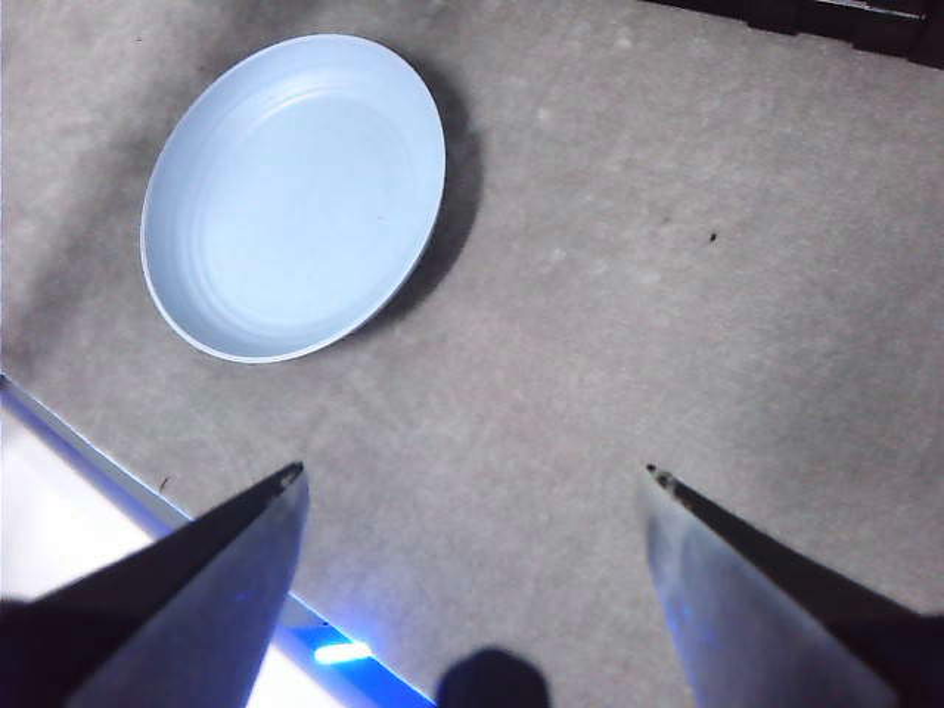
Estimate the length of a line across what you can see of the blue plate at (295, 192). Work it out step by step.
Actual size ≈ 19.8 cm
Opposite edges: (176, 331), (411, 66)
Apparent size = √((411 − 176)² + (331 − 66)²) = 354 px
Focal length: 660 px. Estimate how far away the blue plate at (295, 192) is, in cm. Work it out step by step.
Depth = focal length × actual size ÷ apparent size = 660 × 19.8 ÷ 354 = 36.9 cm
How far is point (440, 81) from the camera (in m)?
0.39
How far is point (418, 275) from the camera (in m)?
0.37
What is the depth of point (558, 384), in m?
0.33
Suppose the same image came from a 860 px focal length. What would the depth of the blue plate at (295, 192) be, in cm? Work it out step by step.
Depth = focal length × actual size ÷ apparent size = 860 × 19.8 ÷ 354 = 48.1 cm
